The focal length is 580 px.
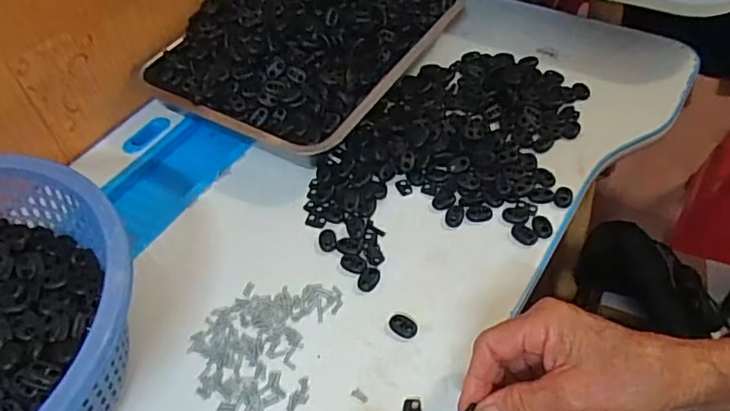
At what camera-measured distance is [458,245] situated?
0.478 meters

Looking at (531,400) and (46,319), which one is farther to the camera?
(46,319)

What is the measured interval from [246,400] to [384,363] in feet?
0.328

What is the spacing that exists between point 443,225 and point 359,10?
260mm

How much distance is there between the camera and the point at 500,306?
0.440m

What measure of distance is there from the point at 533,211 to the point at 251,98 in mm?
274

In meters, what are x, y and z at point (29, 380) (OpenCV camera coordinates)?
(-0.202, 0.105, 0.343)

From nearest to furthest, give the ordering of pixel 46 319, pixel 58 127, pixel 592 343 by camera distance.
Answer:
pixel 592 343 < pixel 46 319 < pixel 58 127

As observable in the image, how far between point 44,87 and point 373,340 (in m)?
0.371

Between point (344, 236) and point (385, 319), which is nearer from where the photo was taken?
point (385, 319)

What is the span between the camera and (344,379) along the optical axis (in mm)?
404

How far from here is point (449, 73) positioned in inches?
24.45

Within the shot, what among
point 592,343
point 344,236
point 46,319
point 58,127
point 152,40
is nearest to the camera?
point 592,343

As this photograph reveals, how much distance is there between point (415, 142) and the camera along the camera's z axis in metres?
0.534

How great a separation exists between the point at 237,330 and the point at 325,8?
33.5 cm

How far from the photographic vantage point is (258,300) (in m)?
0.453

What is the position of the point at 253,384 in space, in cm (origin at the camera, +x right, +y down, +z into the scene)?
(-7.9, 12.7, 40.6)

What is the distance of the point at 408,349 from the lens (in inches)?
16.46

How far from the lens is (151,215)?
0.543m

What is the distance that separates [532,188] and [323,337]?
22.3 cm

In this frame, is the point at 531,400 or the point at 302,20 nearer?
the point at 531,400

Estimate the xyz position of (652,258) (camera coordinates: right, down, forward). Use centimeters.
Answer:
(41.9, 7.8, 84.9)

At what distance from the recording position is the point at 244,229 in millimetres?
504
